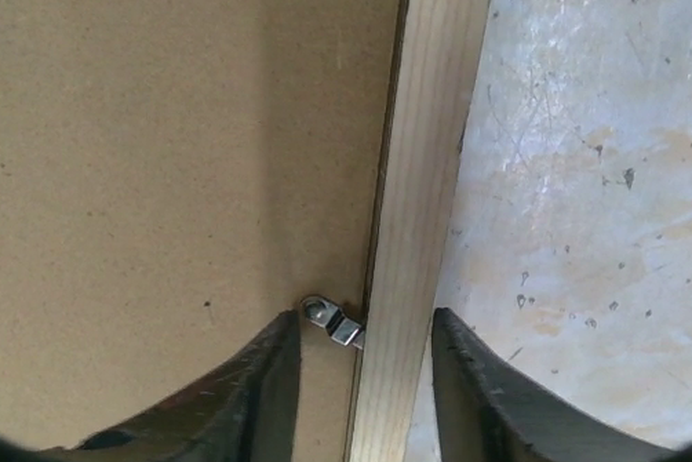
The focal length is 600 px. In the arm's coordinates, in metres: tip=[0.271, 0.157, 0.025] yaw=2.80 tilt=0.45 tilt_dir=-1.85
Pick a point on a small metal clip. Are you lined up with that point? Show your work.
Small metal clip: at (323, 310)
Where the gripper would land: (366, 320)
Error right in the image ≈ -0.011 m
Error up in the image ≈ -0.001 m
Image right, in the arm's axes = (cos(yaw), sin(yaw)) = (cos(2.80), sin(2.80)) = (-0.942, 0.335)
Image up, in the arm's axes = (-sin(yaw), cos(yaw)) = (-0.335, -0.942)
Move = error right × image right + error up × image up = -0.011 × (-0.942, 0.335) + (-0.001) × (-0.335, -0.942) = (0.011, -0.003) m
New position = tip + move = (0.271, 0.157) + (0.011, -0.003) = (0.282, 0.154) m
Distance to move = √(0.011² + (-0.003)²) = 0.011 m
Lined up (within 0.02 m)? 0.011 < 0.02, so yes
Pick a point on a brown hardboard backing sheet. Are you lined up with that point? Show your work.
Brown hardboard backing sheet: at (91, 86)
Where the gripper would land: (366, 320)
Error right in the image ≈ -0.061 m
Error up in the image ≈ 0.057 m
Image right, in the arm's axes = (cos(yaw), sin(yaw)) = (cos(2.80), sin(2.80)) = (-0.942, 0.335)
Image up, in the arm's axes = (-sin(yaw), cos(yaw)) = (-0.335, -0.942)
Move = error right × image right + error up × image up = -0.061 × (-0.942, 0.335) + 0.057 × (-0.335, -0.942) = (0.038, -0.074) m
New position = tip + move = (0.271, 0.157) + (0.038, -0.074) = (0.309, 0.083) m
Distance to move = √(0.038² + (-0.074)²) = 0.083 m
Lined up (within 0.02 m)? 0.083 ≥ 0.02, so no
